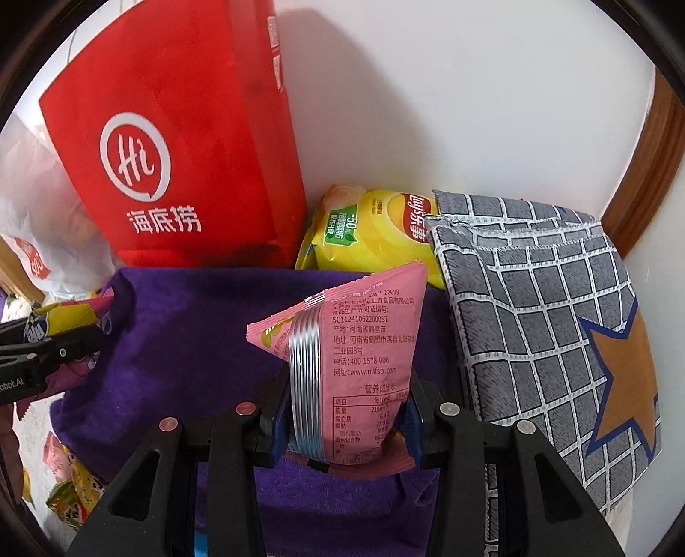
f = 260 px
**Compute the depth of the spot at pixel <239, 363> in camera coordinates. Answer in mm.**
196 mm

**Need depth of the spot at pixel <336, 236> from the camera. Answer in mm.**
226 mm

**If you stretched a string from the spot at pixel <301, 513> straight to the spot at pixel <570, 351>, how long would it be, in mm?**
251 mm

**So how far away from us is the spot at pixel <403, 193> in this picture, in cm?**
25.8 cm

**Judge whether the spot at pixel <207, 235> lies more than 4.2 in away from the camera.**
yes

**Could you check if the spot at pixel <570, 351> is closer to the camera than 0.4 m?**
yes

